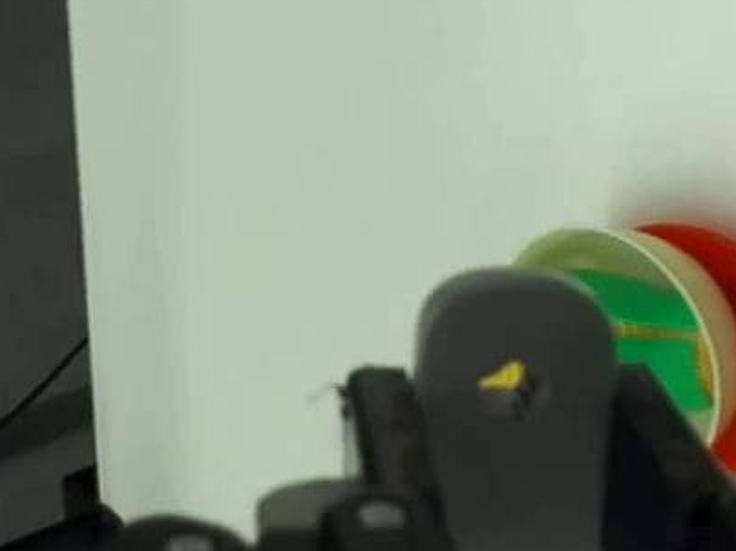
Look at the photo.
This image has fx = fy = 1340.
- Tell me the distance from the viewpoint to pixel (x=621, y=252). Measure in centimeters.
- Looking through the camera, pixel (x=621, y=252) is about 39.9 cm away.
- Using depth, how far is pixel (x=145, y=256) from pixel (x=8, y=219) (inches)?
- The real-world distance between pixel (x=145, y=256) and pixel (x=8, y=219) is approximately 29.4 in.
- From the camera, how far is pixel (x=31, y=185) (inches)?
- Looking through the camera, pixel (x=31, y=185) is about 53.6 in away.
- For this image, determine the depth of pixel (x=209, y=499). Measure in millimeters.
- Measured from the camera, pixel (x=209, y=499) is 683 mm away.
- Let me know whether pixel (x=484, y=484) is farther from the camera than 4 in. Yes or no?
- yes
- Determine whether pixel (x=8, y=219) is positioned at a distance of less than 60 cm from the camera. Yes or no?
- no
